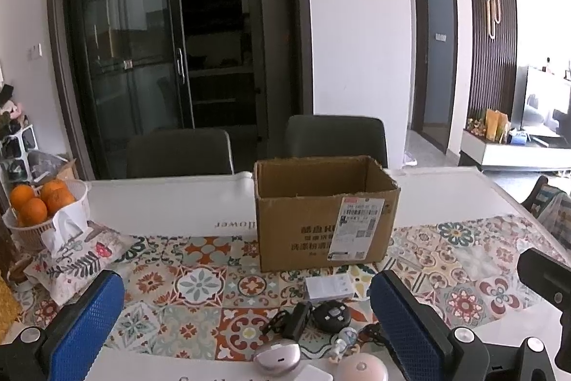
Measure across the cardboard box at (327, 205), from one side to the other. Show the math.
True size ≈ 20.5 cm
Edge pixels: (324, 157), (332, 266)
Apparent size = √((332 - 324)² + (266 - 157)²) = 109 px
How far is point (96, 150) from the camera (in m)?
1.893
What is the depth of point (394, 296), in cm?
8.8
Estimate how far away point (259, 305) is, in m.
0.452
